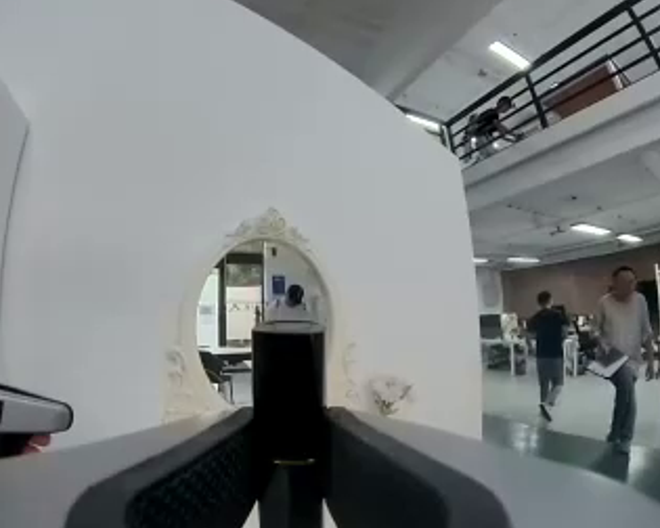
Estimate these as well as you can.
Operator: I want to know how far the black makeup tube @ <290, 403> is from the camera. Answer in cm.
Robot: About 10.2 cm.
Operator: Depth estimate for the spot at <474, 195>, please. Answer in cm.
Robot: About 356.2 cm.
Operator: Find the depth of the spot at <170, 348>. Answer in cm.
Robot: About 85.7 cm.
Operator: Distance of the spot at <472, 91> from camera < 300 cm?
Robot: No.
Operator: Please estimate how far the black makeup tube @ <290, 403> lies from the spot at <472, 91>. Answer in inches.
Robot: About 248.9 in.
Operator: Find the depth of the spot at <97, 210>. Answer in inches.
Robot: About 32.2 in.
